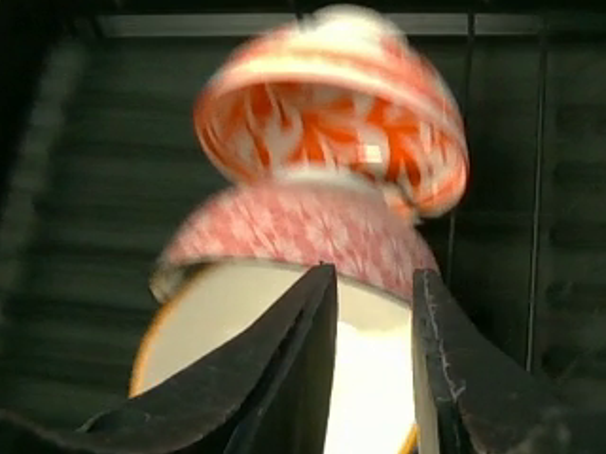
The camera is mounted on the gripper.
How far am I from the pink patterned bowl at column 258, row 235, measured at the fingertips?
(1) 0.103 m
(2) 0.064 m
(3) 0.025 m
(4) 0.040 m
1

